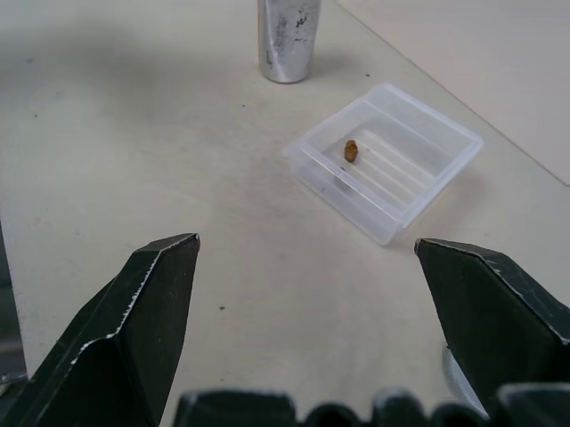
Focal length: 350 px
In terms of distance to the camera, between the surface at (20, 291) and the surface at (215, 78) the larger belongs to the surface at (215, 78).
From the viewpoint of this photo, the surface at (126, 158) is 293 mm away.
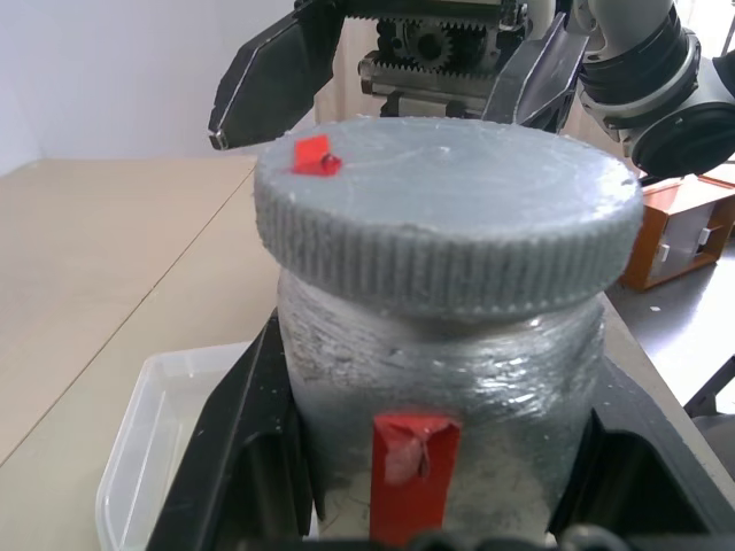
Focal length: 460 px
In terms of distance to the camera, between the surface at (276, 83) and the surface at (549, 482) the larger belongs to the surface at (276, 83).
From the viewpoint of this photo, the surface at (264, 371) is 68 mm away.
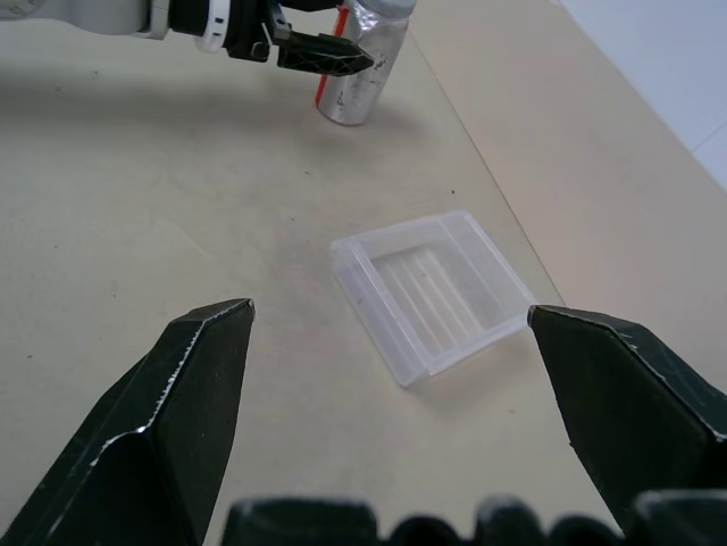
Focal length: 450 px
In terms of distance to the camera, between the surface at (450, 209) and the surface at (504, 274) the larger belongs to the surface at (450, 209).
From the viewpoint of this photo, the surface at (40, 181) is 272 mm away.
